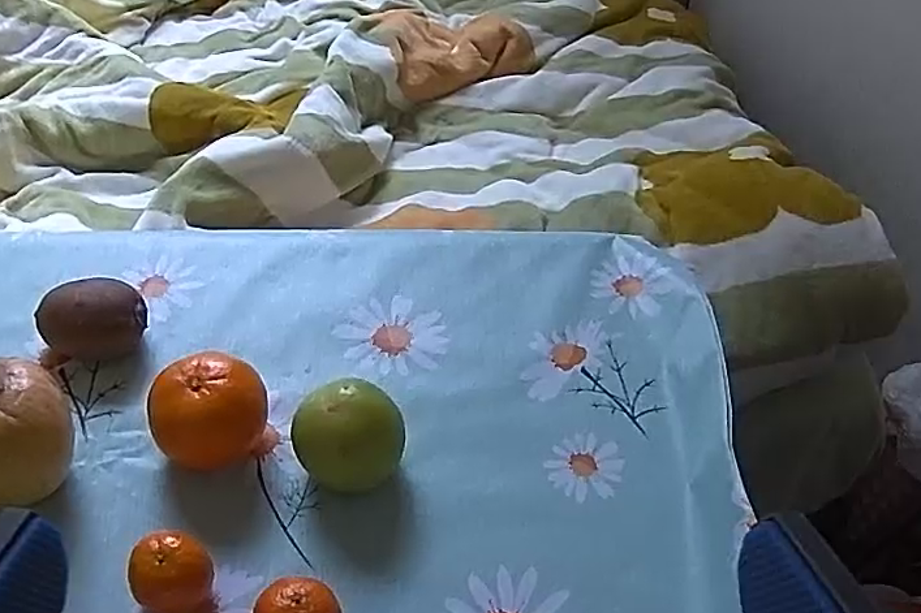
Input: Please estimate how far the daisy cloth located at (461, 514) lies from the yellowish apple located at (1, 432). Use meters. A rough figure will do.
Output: 0.21m
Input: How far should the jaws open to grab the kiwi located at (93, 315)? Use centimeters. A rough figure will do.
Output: The kiwi located at (93, 315): about 5cm.
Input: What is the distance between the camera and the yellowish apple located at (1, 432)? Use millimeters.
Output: Close to 316mm.
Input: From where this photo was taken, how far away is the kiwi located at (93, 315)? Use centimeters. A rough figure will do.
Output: 41cm or so.
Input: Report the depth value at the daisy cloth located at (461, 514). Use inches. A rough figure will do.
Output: Depth: 14in.
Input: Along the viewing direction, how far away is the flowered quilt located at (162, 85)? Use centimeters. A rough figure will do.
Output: 88cm, roughly.
